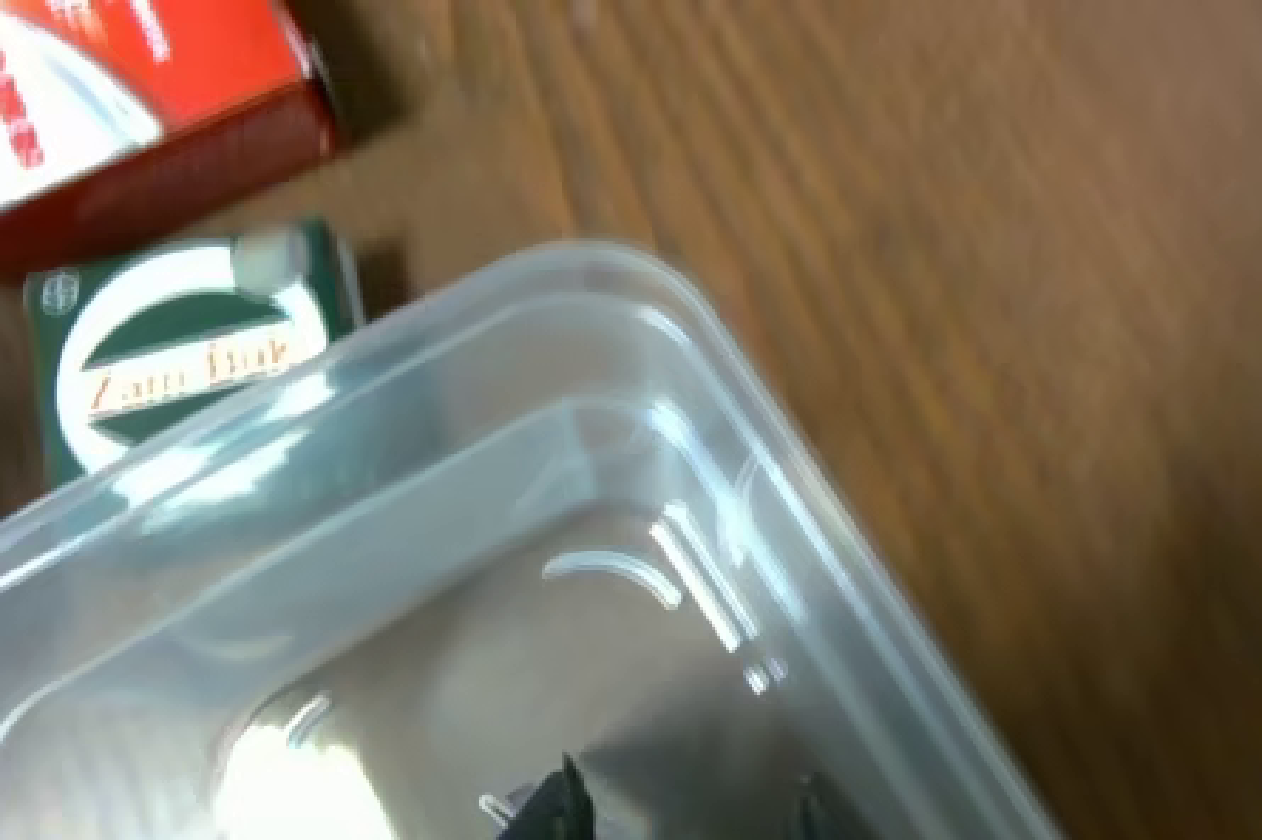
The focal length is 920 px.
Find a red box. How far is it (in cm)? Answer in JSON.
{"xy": [83, 117], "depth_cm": 19.3}
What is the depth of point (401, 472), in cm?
21.0
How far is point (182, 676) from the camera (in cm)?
20.0
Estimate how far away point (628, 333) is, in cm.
21.8
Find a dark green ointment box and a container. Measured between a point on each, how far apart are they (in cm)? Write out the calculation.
Dark green ointment box: pixel (171, 324), depth: about 18.7 cm
Container: pixel (480, 554), depth: about 20.7 cm
Difference in the image plane: about 7.6 cm
Depth difference = 20.7 - 18.7 = 2.0 cm
Straight-line distance = sqrt(difference in the image plane^2 + depth difference^2) = sqrt(7.6^2 + 2.0^2) = 7.9 cm
